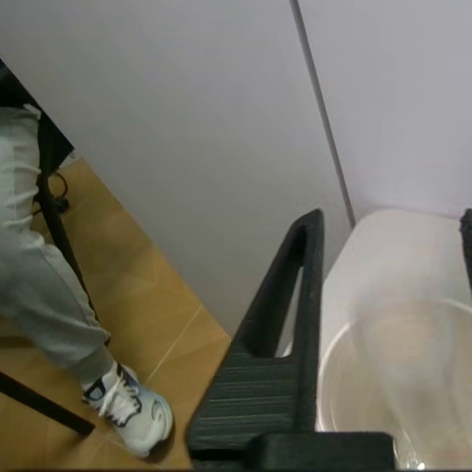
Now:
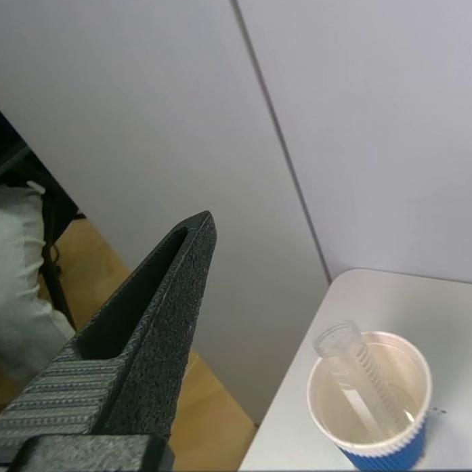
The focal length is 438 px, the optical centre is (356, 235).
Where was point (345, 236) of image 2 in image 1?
[379, 160]
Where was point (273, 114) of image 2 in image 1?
out of view
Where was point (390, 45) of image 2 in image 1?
out of view
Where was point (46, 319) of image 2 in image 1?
[37, 254]
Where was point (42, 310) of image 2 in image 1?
[33, 243]
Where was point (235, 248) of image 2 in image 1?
[236, 177]
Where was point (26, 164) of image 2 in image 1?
[18, 82]
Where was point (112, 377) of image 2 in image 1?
on the gripper
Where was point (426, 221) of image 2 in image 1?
out of view
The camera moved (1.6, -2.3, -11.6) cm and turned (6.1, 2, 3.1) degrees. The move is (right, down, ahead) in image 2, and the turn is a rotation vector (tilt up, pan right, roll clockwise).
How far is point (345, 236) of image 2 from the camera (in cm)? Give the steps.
Same point in image 1: (379, 160)
Lens distortion: small
Corrected for the turn = (379, 160) rotated by (-6.1, -2, -3.1) degrees = (361, 207)
Disparity in y = 207 - 236 = -29 px
Pixels from centre = 207 - 235 = -28 px
Depth = (focal length × move down - pixels from centre × move ahead) / disparity = (438 × (-2.3) - (-28) × (-11.6)) / (-29) = (-1007.4 - 324.8) / (-29) = -1332.2 / (-29) = 45.9 cm
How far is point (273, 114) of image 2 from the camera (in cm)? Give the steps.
Same point in image 1: out of view, so can't triangulate
Depth ≈ 38.1 cm
